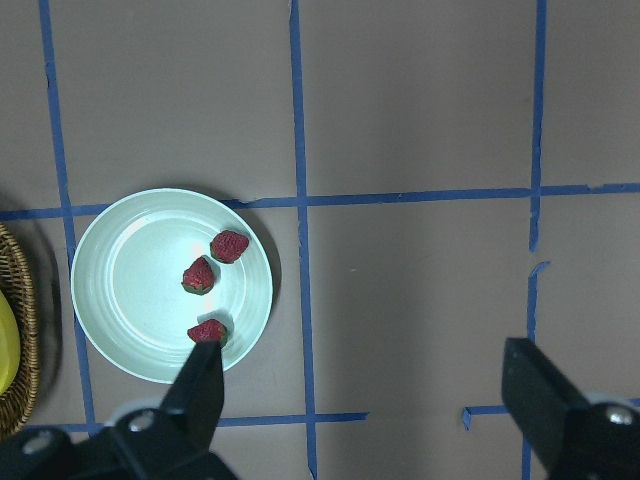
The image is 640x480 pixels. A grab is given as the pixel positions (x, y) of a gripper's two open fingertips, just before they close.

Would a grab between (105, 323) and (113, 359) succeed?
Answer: No

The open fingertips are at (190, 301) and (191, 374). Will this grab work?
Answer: Yes

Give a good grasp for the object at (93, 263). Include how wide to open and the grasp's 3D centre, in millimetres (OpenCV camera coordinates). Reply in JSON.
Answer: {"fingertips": [[202, 308], [248, 360]], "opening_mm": 73, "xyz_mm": [-106, 100, 484]}

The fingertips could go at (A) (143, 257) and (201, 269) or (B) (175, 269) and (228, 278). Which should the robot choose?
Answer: B

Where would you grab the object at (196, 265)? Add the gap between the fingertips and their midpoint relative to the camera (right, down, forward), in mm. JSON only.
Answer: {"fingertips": [[177, 273], [225, 275]], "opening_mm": 48, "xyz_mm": [-128, 37, 472]}

